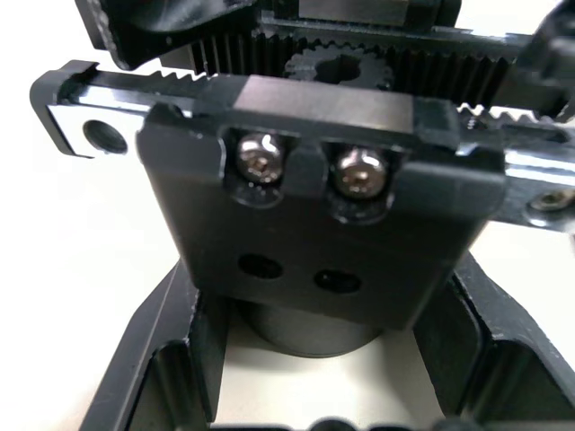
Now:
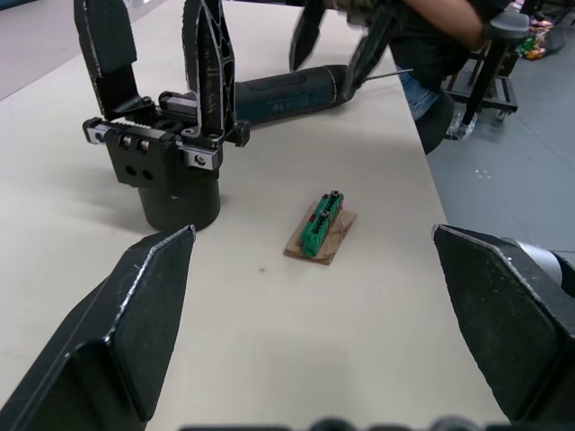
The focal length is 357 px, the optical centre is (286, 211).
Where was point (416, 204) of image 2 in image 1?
out of view
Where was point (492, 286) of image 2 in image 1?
on the gripper
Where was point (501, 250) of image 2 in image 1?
on the gripper
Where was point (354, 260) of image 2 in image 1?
out of view
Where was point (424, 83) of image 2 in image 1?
out of view
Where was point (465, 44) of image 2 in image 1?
out of view
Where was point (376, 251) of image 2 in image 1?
out of view
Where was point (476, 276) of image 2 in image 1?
on the gripper
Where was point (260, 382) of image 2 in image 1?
out of view
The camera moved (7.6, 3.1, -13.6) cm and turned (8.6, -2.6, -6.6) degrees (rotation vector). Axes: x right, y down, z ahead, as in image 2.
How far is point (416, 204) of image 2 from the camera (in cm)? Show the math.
Same point in image 1: out of view, so can't triangulate
Estimated depth ≈ 24.6 cm
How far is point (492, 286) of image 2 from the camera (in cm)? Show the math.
Same point in image 1: it moves with the camera, so can't triangulate
Estimated depth ≈ 7.3 cm
